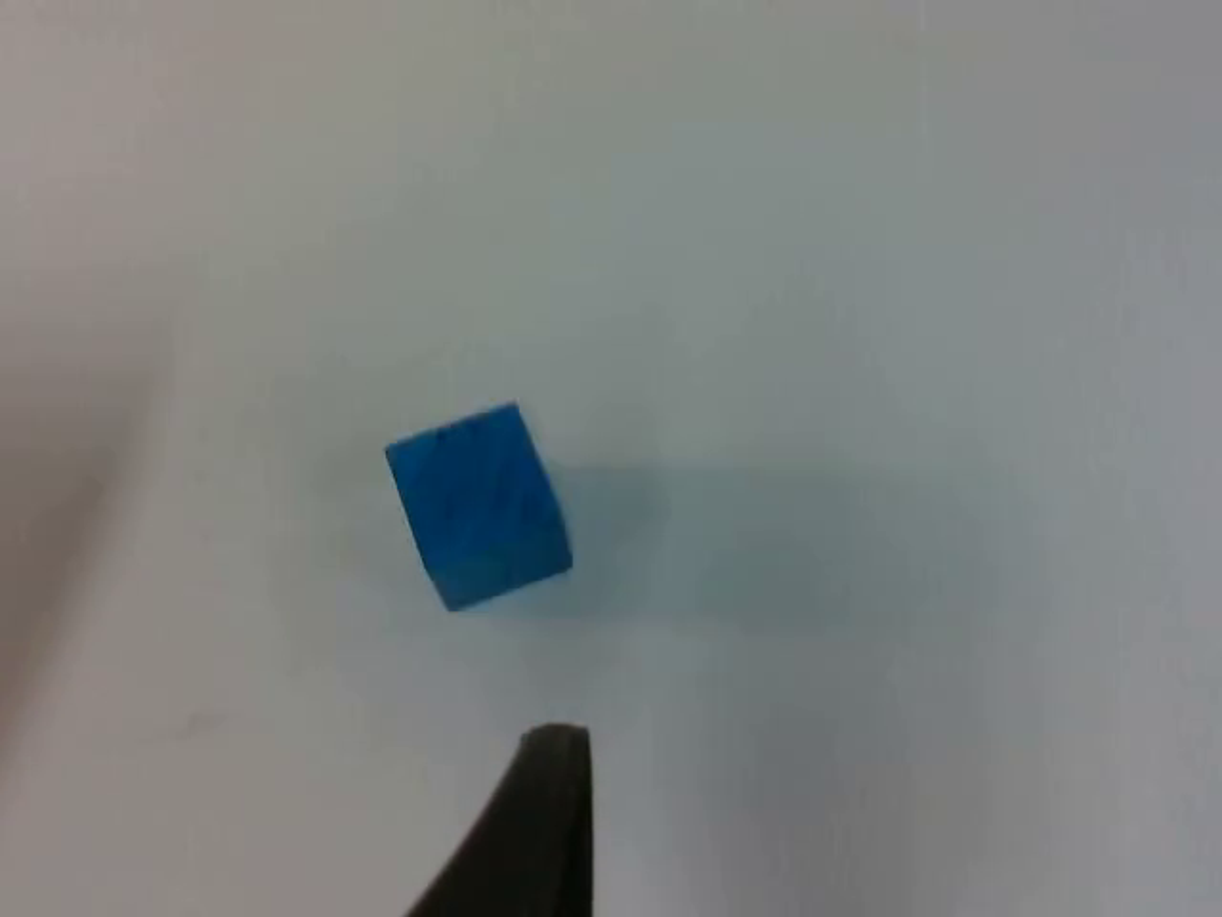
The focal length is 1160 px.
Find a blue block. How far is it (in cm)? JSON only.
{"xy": [485, 520], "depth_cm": 38.4}
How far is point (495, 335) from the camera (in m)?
0.475
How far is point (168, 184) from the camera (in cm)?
51.5
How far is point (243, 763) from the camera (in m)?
0.403
